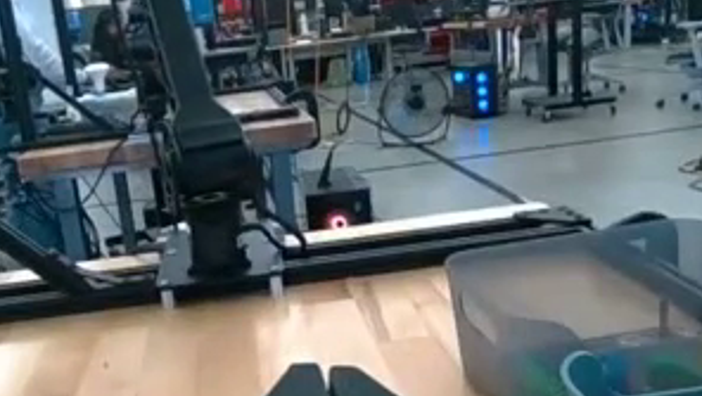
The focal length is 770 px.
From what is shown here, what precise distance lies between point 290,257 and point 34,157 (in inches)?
53.24

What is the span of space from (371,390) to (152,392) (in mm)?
496

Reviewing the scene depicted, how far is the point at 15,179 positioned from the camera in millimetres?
2007

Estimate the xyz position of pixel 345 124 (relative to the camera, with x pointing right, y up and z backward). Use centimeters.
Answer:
(-4.9, 40.6, -442.7)

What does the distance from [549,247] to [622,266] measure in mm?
56

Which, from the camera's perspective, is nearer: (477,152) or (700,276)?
(700,276)

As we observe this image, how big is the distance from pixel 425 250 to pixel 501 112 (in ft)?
15.245

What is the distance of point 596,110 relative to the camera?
204.67 inches

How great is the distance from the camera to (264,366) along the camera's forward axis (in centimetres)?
58.5

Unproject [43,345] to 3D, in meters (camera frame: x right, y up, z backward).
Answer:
(-0.277, -0.132, -0.660)

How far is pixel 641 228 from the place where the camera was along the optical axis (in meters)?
0.558

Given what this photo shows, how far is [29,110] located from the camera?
2192 millimetres

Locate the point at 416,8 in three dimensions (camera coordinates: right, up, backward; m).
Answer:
(0.383, 1.168, -4.999)

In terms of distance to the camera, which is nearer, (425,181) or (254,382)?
(254,382)

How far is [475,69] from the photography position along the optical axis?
5045 millimetres

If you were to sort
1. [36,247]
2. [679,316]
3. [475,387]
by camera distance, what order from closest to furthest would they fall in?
[475,387] < [679,316] < [36,247]

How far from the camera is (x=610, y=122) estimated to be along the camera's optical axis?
4919 millimetres

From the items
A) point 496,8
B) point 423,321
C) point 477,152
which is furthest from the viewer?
point 496,8

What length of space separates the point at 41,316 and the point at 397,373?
384 mm

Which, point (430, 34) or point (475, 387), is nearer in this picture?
point (475, 387)

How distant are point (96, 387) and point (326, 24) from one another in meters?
4.429

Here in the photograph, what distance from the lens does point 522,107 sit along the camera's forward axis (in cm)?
525.6

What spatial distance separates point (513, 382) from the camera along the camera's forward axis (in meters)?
0.461
